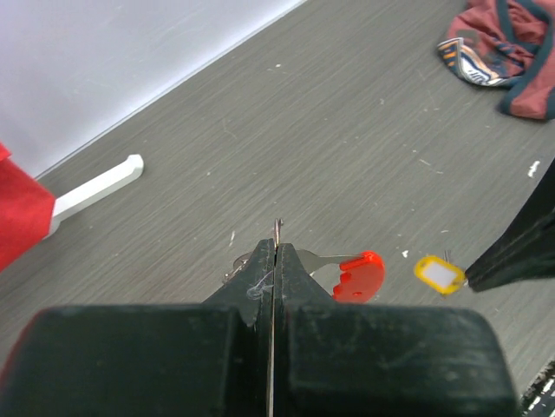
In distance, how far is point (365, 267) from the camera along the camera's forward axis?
0.180m

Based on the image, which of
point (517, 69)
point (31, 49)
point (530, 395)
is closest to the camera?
point (530, 395)

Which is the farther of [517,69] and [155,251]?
[517,69]

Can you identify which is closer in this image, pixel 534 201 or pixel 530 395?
pixel 534 201

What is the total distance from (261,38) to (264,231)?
426 mm

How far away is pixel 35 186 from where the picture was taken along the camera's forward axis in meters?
0.386

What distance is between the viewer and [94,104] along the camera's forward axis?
0.594 m

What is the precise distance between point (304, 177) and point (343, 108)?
0.152m

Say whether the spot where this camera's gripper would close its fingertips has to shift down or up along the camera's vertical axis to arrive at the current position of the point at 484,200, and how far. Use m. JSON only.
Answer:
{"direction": "up", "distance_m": 0.031}

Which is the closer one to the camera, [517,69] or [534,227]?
[534,227]

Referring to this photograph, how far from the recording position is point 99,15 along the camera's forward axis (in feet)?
1.679

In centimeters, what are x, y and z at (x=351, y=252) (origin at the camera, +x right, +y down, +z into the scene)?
(10.1, 5.8, 46.3)

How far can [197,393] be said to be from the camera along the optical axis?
0.102ft

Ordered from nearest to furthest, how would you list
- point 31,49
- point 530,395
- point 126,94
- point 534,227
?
point 534,227, point 530,395, point 31,49, point 126,94

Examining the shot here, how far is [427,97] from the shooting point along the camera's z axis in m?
0.569

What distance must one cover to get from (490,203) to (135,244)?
0.516 metres

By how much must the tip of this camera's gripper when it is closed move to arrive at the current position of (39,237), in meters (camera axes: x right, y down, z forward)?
(-0.263, 0.014, 0.225)

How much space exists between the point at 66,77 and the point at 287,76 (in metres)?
0.369

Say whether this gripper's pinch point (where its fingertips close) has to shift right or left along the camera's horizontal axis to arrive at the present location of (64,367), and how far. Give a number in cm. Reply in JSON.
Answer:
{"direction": "left", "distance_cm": 1.8}

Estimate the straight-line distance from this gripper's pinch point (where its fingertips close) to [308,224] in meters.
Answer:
0.343

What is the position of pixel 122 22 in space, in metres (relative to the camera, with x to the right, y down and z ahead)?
(-0.248, -0.301, 0.538)

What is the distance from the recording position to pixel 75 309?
0.035 meters

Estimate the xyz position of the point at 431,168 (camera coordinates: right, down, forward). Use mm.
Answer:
(231, -63, 507)

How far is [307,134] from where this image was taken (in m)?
0.563

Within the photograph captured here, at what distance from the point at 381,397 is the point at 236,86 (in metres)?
0.658

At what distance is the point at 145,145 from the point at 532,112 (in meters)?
0.624

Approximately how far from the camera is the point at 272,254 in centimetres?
12.4
